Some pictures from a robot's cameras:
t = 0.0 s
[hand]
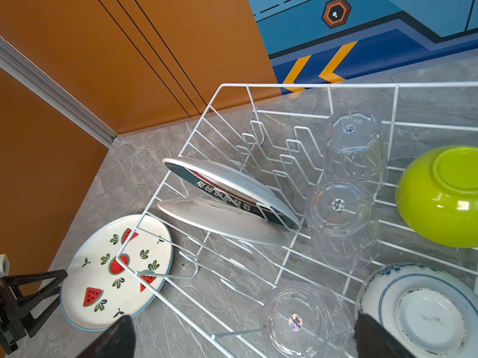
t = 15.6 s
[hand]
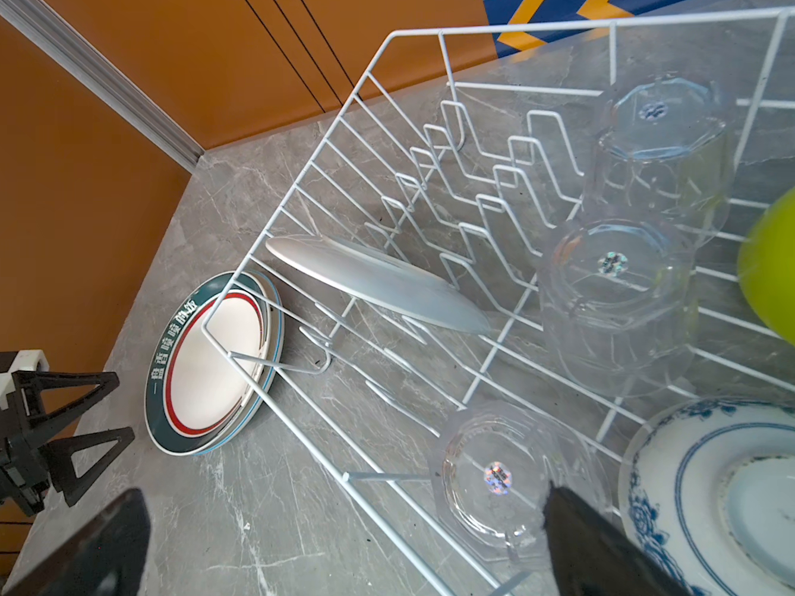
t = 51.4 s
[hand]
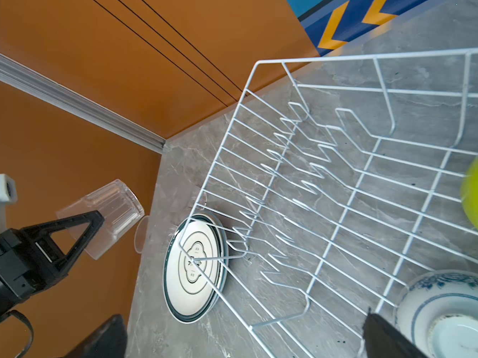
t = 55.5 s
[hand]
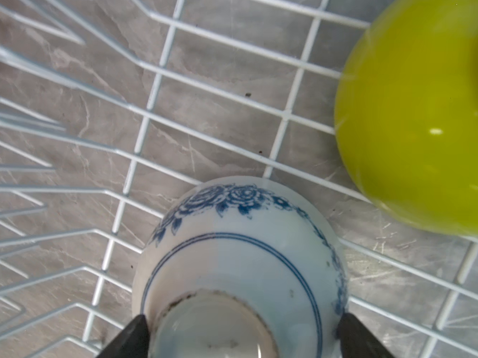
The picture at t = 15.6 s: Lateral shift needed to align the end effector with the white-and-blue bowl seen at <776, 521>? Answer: right by 0.18 meters
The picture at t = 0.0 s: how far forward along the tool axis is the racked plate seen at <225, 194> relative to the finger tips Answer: 0.17 meters
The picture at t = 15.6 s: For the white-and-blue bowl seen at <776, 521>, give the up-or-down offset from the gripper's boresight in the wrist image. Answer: down by 0.07 meters
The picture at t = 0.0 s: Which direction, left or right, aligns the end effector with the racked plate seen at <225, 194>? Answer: left
